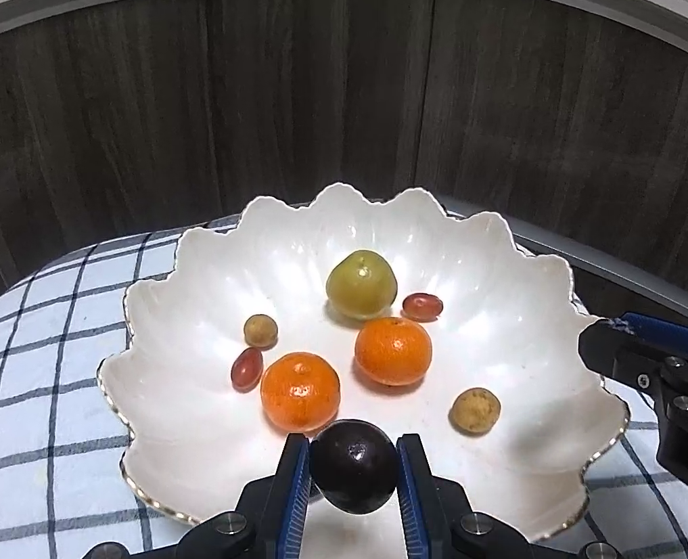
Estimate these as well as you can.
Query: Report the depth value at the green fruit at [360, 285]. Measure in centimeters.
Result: 26.9 cm
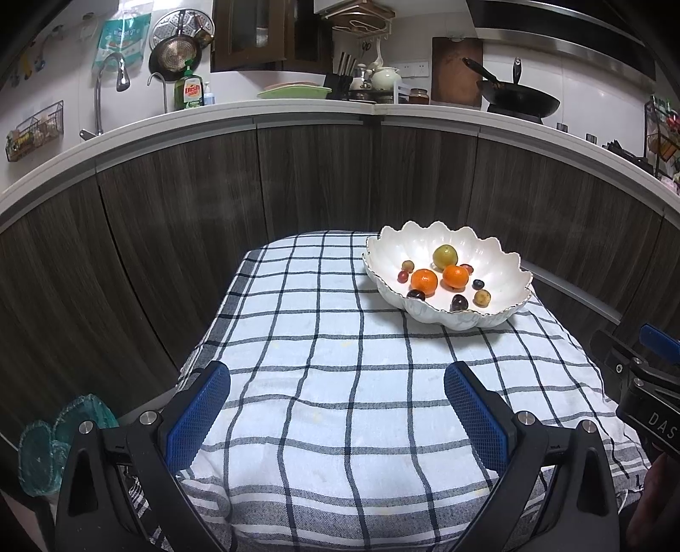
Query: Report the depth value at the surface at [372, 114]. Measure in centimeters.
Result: 73.4 cm
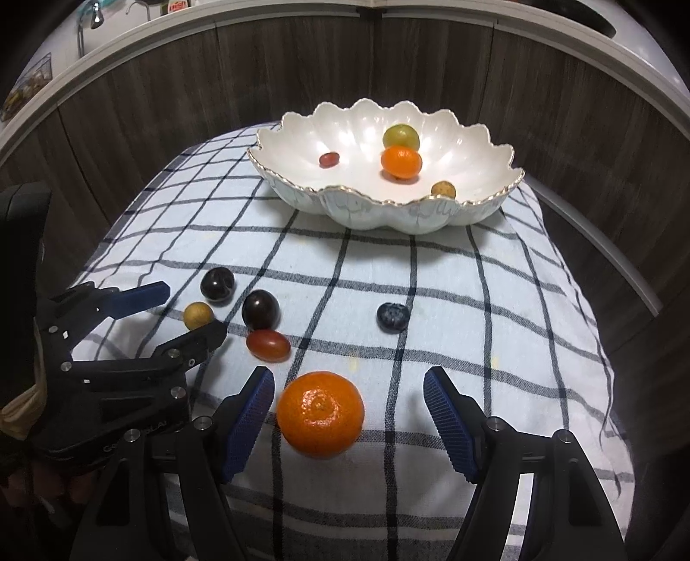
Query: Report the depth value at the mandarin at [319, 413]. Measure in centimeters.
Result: 11.4 cm
